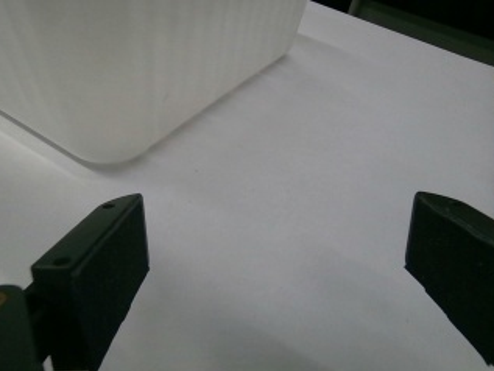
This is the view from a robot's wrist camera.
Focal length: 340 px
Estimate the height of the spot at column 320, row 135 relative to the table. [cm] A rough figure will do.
0 cm.
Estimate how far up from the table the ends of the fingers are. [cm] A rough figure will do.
5 cm.
